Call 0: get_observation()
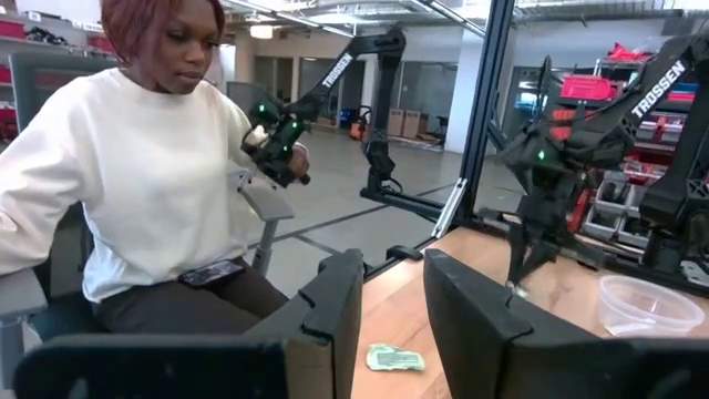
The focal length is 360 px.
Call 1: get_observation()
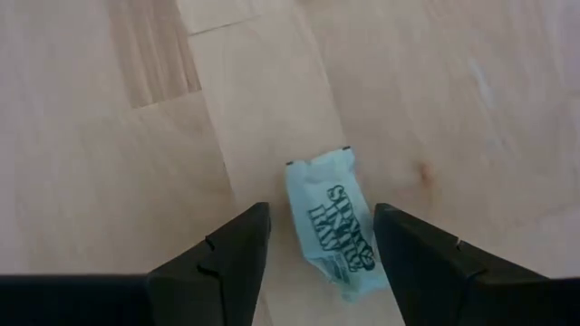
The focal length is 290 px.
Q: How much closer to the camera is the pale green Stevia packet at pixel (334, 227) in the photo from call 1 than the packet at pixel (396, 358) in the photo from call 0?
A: 26.5 centimeters
